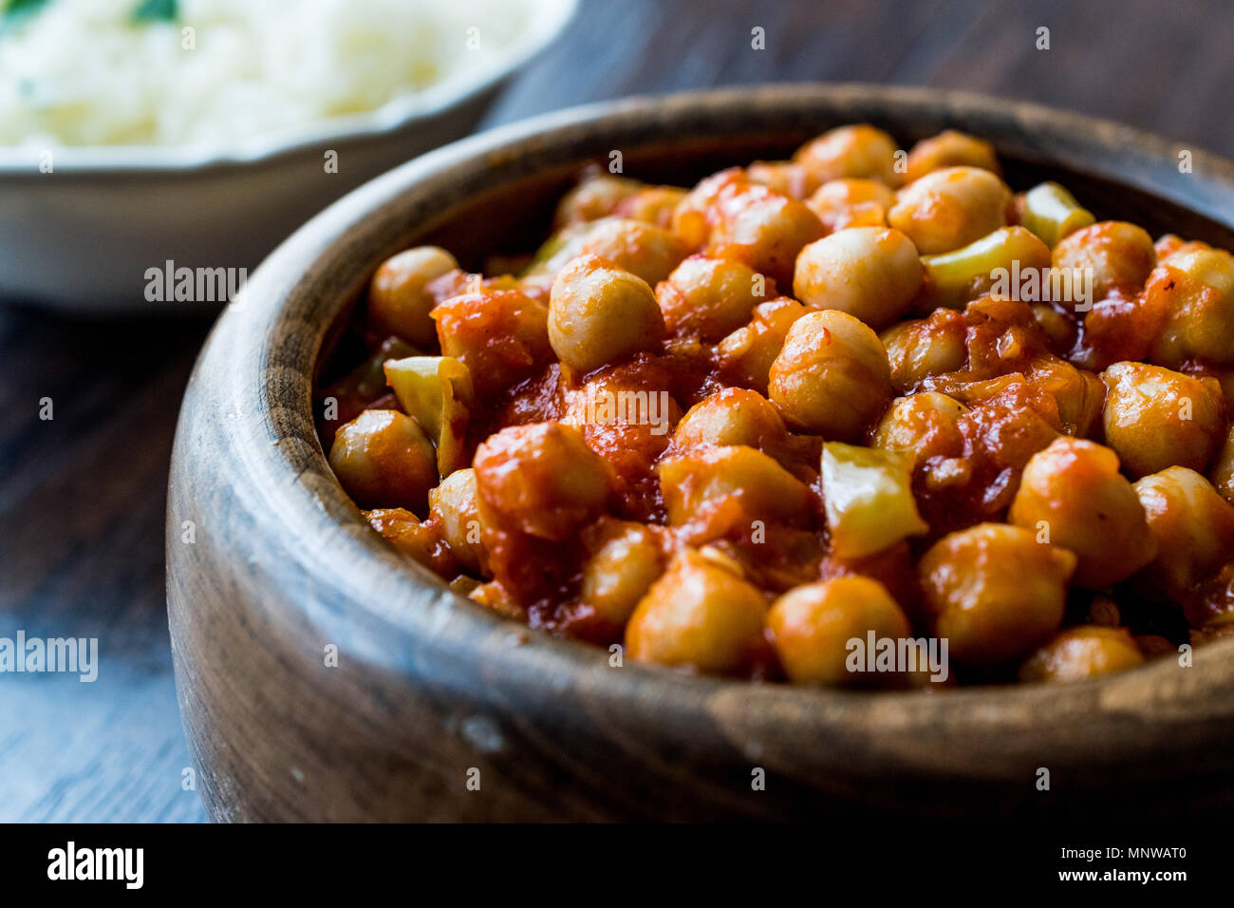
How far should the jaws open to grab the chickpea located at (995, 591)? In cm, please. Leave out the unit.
1.2
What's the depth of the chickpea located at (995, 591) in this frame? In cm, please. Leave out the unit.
15.3
